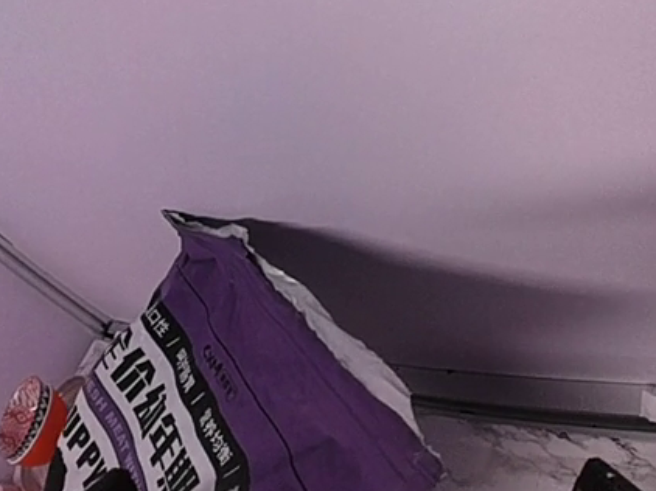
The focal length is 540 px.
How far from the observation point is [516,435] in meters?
0.286

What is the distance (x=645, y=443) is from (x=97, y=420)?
0.304m

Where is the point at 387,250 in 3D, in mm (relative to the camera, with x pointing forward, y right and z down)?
(256, 29, 3)

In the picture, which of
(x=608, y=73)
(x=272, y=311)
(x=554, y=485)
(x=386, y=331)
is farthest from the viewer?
(x=386, y=331)

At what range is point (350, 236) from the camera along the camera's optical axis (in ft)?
0.853

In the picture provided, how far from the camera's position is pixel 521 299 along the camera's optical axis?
0.795 ft

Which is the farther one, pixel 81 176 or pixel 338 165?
pixel 81 176

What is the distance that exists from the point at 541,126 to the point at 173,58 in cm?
14.4

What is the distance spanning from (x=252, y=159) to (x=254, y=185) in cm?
2.0

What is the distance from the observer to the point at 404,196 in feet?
0.702

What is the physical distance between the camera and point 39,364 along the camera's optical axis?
76.3 centimetres

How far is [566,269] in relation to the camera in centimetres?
20.7

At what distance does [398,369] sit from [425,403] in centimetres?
4.1

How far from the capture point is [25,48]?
0.813ft

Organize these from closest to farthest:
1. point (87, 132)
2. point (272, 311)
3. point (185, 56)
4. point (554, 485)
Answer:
point (185, 56)
point (272, 311)
point (554, 485)
point (87, 132)

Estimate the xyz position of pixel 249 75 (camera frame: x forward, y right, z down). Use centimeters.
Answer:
(19.2, -3.0, -6.3)

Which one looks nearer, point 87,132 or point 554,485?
point 554,485

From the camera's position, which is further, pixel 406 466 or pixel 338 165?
pixel 338 165

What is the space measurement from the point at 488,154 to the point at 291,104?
0.248 feet

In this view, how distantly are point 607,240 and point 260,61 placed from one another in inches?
5.68

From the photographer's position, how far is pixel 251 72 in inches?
7.53

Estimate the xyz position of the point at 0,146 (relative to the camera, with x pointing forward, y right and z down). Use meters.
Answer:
(0.393, -0.279, -0.082)

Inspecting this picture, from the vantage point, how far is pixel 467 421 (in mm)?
315
